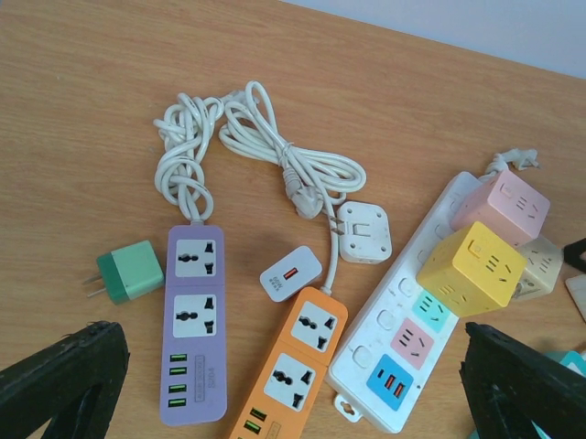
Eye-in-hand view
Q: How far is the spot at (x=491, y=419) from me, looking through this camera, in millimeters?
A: 80
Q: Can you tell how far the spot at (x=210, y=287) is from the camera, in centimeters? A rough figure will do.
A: 30
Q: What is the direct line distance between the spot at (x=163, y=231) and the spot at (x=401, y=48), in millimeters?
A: 463
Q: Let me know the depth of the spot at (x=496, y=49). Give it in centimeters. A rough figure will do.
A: 61
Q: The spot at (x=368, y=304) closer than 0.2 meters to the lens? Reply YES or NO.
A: NO
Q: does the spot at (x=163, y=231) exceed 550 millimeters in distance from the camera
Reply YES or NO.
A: NO
